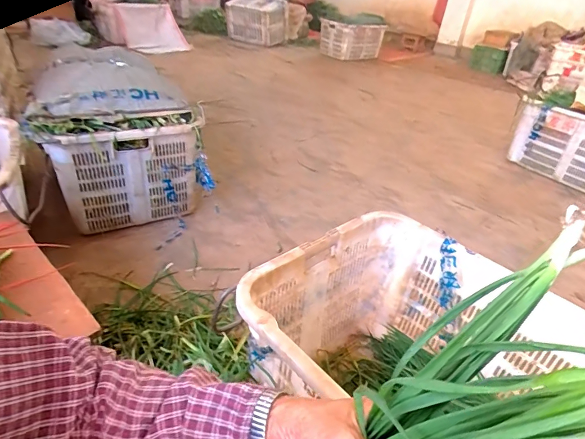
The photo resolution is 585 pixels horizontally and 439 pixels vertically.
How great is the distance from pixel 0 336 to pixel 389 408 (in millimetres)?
273

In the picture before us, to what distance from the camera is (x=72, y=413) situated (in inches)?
11.65

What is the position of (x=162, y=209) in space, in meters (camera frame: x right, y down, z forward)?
(-0.440, -0.035, 1.283)

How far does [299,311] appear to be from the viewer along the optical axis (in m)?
0.809

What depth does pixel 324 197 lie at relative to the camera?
1435 millimetres

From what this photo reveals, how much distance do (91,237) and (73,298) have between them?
61.2cm

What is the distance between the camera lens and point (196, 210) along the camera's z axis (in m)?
1.401

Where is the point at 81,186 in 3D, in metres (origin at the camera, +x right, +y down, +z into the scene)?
(-0.624, -0.097, 1.119)

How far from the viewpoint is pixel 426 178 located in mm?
1797

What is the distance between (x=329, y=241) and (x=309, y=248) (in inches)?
2.14

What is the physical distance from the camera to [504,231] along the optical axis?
1.447 meters

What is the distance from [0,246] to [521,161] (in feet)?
7.196

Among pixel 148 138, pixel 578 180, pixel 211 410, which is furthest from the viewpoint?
pixel 578 180

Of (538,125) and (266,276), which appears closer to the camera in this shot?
(266,276)

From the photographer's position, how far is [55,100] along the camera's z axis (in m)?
1.122

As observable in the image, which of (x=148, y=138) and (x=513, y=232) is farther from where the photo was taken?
(x=513, y=232)

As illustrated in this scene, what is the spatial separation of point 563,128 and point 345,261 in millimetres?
1554

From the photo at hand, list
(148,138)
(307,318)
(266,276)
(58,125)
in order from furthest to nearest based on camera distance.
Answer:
(148,138) > (58,125) > (307,318) > (266,276)

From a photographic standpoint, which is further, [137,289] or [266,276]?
[137,289]

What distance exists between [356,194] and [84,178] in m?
0.931

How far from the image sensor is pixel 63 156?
102.7 centimetres

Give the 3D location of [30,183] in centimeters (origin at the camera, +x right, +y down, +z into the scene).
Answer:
(-80.4, -11.1, 116.0)

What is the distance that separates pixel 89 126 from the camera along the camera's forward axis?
1.017 metres
